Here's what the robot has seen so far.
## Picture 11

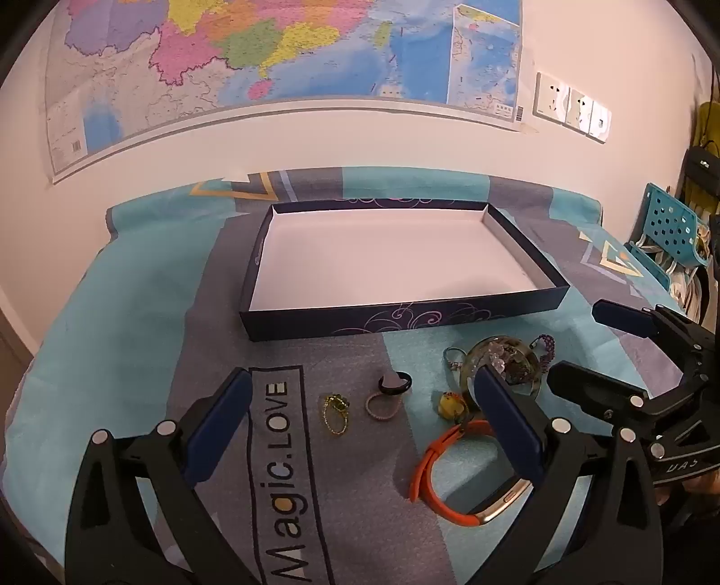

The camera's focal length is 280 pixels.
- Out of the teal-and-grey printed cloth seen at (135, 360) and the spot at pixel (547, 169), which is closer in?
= teal-and-grey printed cloth seen at (135, 360)
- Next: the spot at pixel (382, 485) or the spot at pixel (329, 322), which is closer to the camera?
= spot at pixel (382, 485)
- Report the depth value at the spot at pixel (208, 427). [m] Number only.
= 0.068
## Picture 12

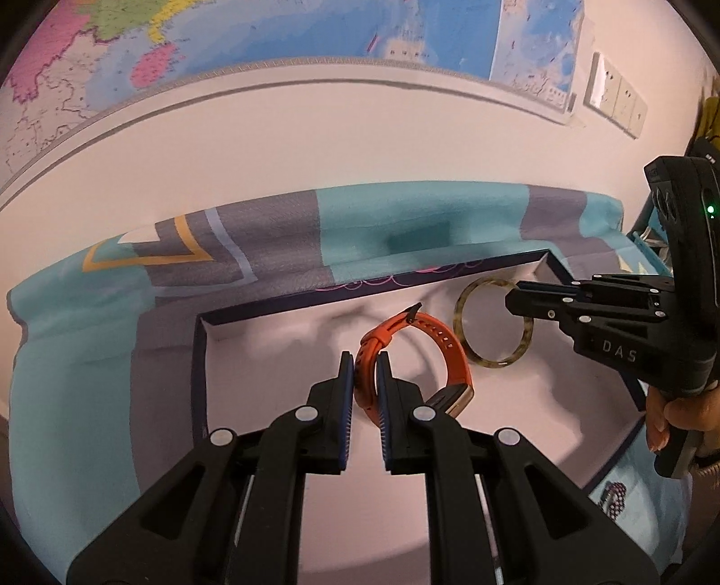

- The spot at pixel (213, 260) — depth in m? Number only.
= 0.218
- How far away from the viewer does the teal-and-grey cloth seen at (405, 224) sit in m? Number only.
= 0.255
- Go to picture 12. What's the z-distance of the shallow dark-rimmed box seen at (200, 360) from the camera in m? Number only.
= 0.139
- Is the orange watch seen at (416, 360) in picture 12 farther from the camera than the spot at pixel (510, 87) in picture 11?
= No
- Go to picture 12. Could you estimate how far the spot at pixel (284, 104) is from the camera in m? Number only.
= 0.164
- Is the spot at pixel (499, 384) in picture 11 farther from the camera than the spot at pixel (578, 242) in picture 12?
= No
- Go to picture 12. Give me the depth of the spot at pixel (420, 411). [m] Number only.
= 0.078
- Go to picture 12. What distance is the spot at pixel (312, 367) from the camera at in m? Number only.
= 0.165
